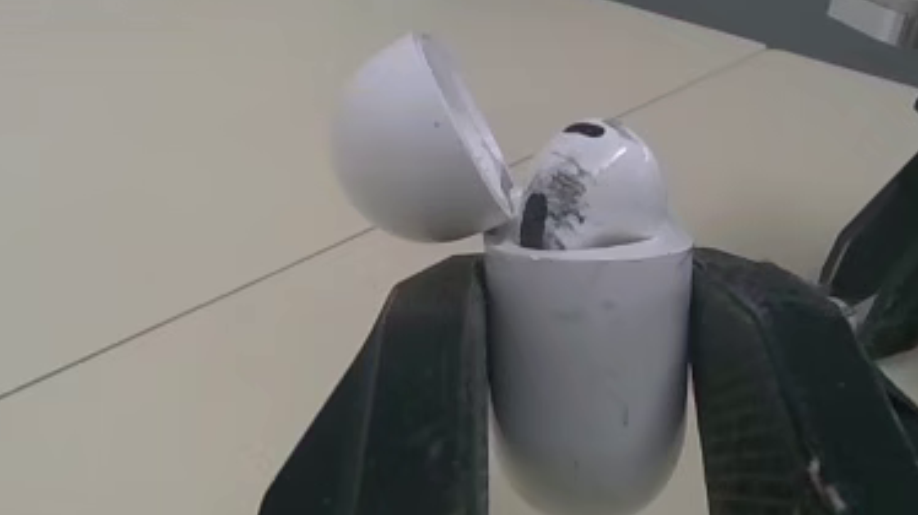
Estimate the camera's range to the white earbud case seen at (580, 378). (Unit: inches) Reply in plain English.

The white earbud case seen at (580, 378) has a depth from the camera of 3.4 inches.

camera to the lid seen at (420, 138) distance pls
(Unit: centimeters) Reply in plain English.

In camera coordinates, the lid seen at (420, 138) has a depth of 8.9 centimeters.

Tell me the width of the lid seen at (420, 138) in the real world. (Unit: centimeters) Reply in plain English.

Side to side, the width of the lid seen at (420, 138) is about 1.5 centimeters.

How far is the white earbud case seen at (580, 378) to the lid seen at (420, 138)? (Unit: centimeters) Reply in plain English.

Taking depth into account, the white earbud case seen at (580, 378) and the lid seen at (420, 138) are 2.6 centimeters apart.

